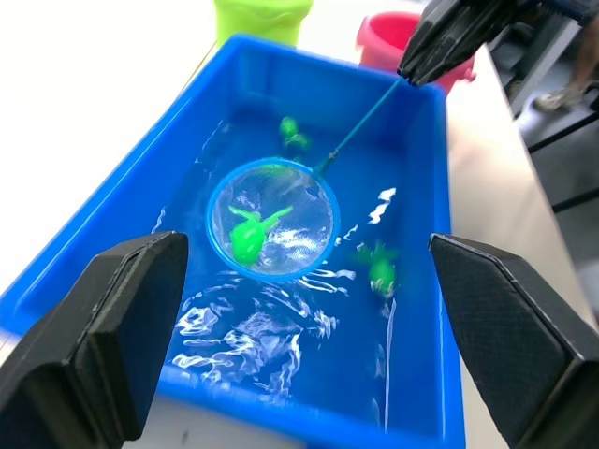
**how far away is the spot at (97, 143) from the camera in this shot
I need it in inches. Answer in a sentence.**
The depth of the spot at (97, 143) is 12.2 inches.

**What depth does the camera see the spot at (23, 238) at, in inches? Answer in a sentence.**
From the lens, the spot at (23, 238) is about 9.2 inches away.

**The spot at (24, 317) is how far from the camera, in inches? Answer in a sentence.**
The distance between the lens and the spot at (24, 317) is 5.9 inches.

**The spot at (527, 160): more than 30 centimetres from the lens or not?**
Yes.

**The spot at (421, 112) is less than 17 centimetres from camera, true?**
No.

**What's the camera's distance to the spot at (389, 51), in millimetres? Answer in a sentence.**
The distance between the lens and the spot at (389, 51) is 319 millimetres.

